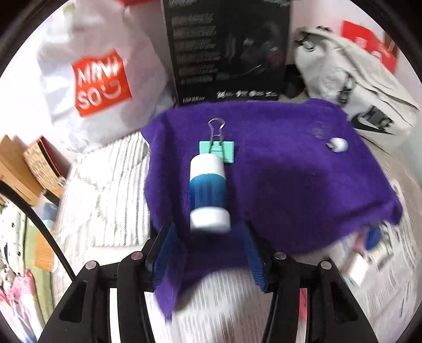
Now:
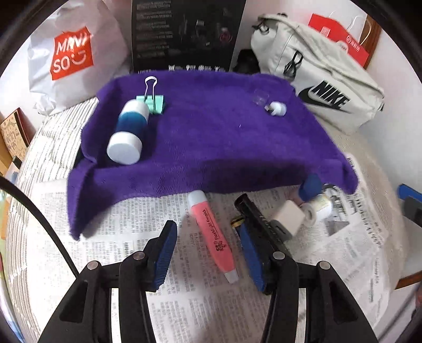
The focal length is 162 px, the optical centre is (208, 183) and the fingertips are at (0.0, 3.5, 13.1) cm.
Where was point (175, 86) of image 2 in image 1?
[238, 123]
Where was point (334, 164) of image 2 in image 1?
[389, 205]
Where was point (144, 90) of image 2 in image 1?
[208, 134]
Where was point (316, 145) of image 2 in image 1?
[371, 180]
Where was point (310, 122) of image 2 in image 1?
[366, 156]
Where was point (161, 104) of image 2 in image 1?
[232, 151]
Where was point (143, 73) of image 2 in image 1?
[191, 102]
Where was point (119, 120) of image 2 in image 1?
[194, 184]
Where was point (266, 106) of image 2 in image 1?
[328, 143]
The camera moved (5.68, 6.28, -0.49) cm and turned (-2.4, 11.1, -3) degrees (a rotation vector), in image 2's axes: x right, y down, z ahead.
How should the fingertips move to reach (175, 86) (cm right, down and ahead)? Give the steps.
Same point in image 1: (238, 123)
Lens distortion: too large to triangulate
Depth ≈ 23.2 cm
Right of the camera ≈ -5.4 cm
Down from the camera ≈ -16.2 cm
Offset = (right, down, depth) - fingertips = (-5.4, -16.2, 23.2) - (0.0, 3.5, 13.1) = (-5.4, -19.7, 10.1) cm
Between the fingers? no
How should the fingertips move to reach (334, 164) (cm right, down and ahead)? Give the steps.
Same point in image 1: (389, 205)
Lens distortion: too large to triangulate
Depth ≈ 16.0 cm
Right of the camera ≈ 16.2 cm
Down from the camera ≈ -2.4 cm
Offset = (right, down, depth) - fingertips = (16.2, -2.4, 16.0) - (0.0, 3.5, 13.1) = (16.2, -5.9, 2.9) cm
Between the fingers? no
